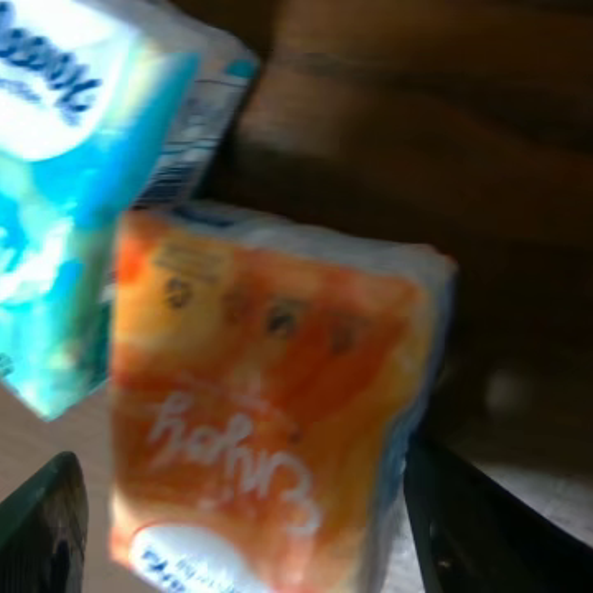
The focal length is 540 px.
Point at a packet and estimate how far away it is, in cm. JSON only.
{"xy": [279, 315], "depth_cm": 7.4}
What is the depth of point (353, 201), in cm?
9.4
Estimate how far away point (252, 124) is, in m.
0.098
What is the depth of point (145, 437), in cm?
8.8
